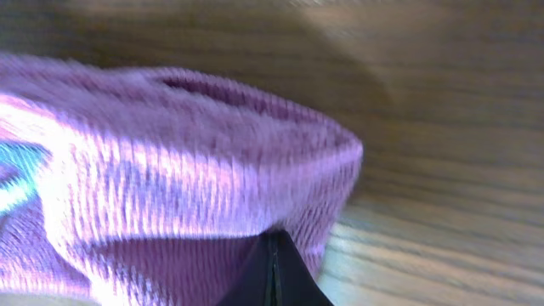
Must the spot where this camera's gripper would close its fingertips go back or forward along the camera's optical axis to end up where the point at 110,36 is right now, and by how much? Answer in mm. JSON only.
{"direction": "forward", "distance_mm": 19}

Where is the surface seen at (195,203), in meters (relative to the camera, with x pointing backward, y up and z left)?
(-0.086, -0.016, 0.023)

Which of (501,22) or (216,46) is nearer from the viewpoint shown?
(501,22)

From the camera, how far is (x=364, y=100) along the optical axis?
9.1 centimetres

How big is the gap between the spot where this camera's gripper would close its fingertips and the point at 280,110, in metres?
0.049

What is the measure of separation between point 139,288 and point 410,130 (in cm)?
10.2

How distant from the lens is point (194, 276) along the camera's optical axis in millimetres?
92

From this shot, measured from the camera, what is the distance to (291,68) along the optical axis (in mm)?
95

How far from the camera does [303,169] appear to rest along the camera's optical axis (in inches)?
3.38

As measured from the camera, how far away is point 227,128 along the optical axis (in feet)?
0.299

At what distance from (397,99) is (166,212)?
0.269 feet

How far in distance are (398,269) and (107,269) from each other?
101mm

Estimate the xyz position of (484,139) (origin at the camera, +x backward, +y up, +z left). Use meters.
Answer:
(-0.083, 0.004, -0.065)

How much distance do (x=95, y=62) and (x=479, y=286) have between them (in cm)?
17.4

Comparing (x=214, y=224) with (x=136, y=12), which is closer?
(x=214, y=224)

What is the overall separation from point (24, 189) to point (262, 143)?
0.101 metres

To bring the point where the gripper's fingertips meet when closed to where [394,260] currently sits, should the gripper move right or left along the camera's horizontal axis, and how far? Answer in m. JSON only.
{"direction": "right", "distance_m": 0.047}

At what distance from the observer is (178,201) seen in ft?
0.282

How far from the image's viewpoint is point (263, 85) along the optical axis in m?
0.100

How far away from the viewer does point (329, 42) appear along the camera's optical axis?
0.089 m

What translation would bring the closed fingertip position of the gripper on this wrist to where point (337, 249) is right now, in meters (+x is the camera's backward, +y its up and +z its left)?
(-0.013, -0.004, -0.027)

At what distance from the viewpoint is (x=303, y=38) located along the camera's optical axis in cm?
9.1

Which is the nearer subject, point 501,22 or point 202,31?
point 501,22

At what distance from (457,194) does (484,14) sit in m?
0.053

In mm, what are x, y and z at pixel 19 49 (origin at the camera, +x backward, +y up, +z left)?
(-132, 49, 120)
